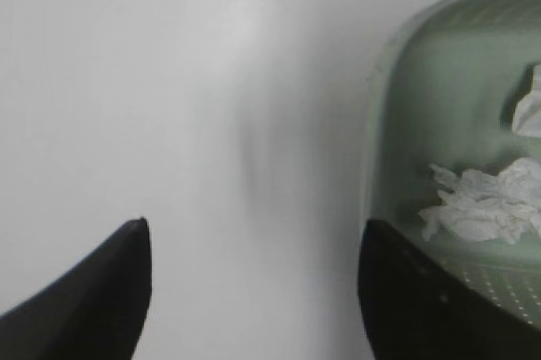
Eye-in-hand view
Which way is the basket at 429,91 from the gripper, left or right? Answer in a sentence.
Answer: In this image, the basket at 429,91 sits on the gripper's right.
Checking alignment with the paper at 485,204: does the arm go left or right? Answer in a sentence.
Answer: Measured against the claw, the paper at 485,204 lies right.
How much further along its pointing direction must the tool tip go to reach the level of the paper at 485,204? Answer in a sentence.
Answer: Depth-wise, along the approach, the paper at 485,204 lies in front of the fingers by 117 millimeters.
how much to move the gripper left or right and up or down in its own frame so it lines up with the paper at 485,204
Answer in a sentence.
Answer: The alignment correction needed for the paper at 485,204 in the gripper's own frame is 127 millimeters right and 52 millimeters down.
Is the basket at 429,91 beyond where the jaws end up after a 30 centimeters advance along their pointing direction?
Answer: No
